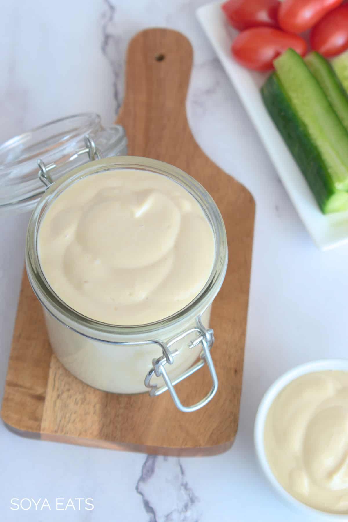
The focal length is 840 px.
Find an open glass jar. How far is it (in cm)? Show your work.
Position in the image: (128, 343)
Endpoints: (84, 136), (178, 407)
Apparent span = sqrt((178 - 84)**2 + (407 - 136)**2) = 287 px
Physical span ~ 13.1 cm
Depth = focal length * physical span / apparent span = 840 * 13.1 / 287 = 38.3 cm
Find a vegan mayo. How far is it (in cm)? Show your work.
Position in the image: (127, 247)
Endpoints: (37, 240), (214, 251)
Apparent span = sqrt((214 - 37)**2 + (251 - 240)**2) = 177 px
Physical span ~ 7.8 cm
Depth = focal length * physical span / apparent span = 840 * 7.8 / 177 = 37.0 cm
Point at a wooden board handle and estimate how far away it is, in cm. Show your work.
Position in the image: (156, 92)
Endpoints: (152, 157), (161, 28)
Apparent span = sqrt((161 - 152)**2 + (157 - 28)**2) = 129 px
Physical span ~ 7.7 cm
Depth = focal length * physical span / apparent span = 840 * 7.7 / 129 = 50.1 cm
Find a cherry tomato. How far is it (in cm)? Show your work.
Position in the image: (264, 47)
Endpoints: (231, 52), (304, 41)
Apparent span = sqrt((304 - 231)**2 + (52 - 41)**2) = 74 px
Physical span ~ 4.5 cm
Depth = focal length * physical span / apparent span = 840 * 4.5 / 74 = 51.1 cm
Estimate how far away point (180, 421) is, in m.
0.422
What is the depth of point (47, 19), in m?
0.547
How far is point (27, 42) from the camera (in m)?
0.538
